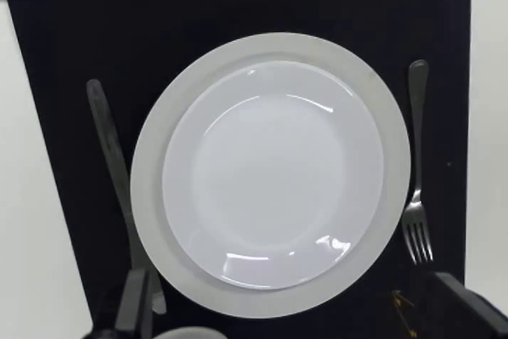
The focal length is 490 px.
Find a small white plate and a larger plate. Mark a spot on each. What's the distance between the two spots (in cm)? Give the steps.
Small white plate: pixel (274, 164), depth ≈ 41.6 cm
Larger plate: pixel (230, 299), depth ≈ 43.4 cm
Difference in the image plane ≈ 12.4 cm
Depth difference = 43.4 − 41.6 = 1.8 cm
Distance = √(difference in the image plane² + depth difference²) = √(12.4² + 1.8²) = 12.5 cm
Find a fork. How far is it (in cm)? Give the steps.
Location: (416, 235)
Opposite edges: (413, 63), (417, 264)
Size in pixels = √((417 − 413)² + (264 − 63)²) = 201 px
Actual size ≈ 19.0 cm
Distance from the camera = focal length × actual size / size in pixels = 490 × 19.0 / 201 = 46.3 cm
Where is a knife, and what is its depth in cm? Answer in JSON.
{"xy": [104, 121], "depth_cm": 39.4}
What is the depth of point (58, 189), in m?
0.408
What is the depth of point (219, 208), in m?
0.418
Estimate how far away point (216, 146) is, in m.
0.404
